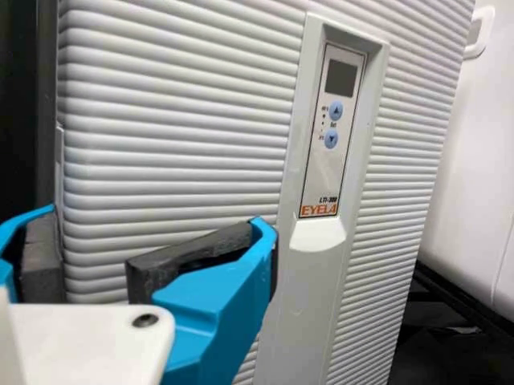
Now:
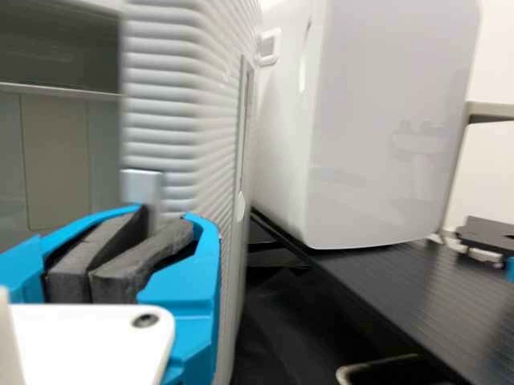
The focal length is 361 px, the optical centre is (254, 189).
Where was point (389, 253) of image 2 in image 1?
out of view
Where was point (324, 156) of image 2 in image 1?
out of view
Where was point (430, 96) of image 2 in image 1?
out of view
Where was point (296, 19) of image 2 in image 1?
out of view
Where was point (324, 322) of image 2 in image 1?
out of view
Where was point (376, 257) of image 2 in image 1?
out of view
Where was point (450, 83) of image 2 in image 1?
out of view
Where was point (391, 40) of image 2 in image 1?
out of view
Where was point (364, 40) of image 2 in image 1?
out of view
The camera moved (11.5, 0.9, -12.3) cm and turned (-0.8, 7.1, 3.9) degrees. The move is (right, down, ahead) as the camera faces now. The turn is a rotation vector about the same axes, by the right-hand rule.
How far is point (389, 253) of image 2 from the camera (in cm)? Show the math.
Match in image 1: out of view, so can't triangulate
Estimated depth ≈ 50.1 cm
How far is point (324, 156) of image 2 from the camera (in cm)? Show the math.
Match in image 1: out of view, so can't triangulate
Estimated depth ≈ 44.0 cm
